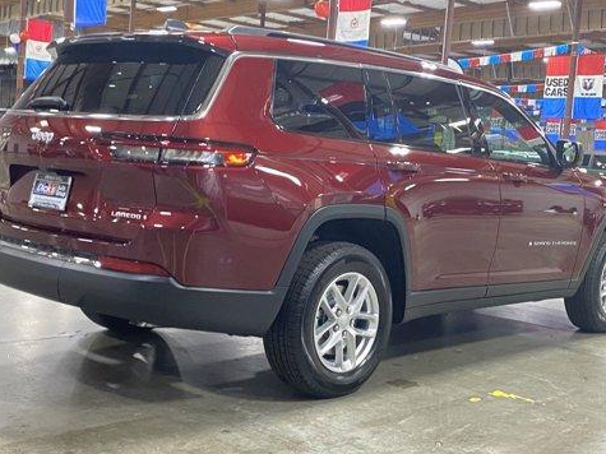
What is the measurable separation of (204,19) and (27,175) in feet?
93.8

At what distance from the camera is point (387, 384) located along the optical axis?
4612 millimetres

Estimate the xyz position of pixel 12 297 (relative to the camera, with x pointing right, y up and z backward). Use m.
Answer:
(-2.11, -0.51, -6.15)

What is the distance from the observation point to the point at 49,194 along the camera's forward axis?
4.03m

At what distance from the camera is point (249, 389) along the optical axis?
14.2 ft

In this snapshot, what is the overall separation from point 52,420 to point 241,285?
39.4 inches

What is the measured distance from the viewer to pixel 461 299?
496 centimetres

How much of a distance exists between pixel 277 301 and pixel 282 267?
16 cm

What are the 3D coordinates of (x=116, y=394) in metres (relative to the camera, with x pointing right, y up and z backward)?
(-0.90, -0.81, -4.11)

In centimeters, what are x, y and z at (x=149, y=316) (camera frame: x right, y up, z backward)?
(-68, -40, -374)

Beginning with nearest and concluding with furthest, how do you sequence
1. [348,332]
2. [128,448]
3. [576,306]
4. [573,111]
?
[128,448], [348,332], [576,306], [573,111]

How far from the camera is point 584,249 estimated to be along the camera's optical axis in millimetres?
5923

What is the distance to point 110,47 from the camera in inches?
164

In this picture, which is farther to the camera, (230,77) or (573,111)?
(573,111)

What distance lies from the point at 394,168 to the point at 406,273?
589 millimetres

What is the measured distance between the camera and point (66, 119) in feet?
13.1

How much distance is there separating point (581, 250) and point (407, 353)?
1.56m

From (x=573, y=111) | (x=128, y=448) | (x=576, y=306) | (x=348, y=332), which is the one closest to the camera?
(x=128, y=448)

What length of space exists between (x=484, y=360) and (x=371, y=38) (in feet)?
97.1

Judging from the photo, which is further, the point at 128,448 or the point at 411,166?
the point at 411,166

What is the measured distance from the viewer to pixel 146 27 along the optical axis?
35.8 meters

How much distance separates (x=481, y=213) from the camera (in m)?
4.92

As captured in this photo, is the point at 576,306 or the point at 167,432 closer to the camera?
the point at 167,432
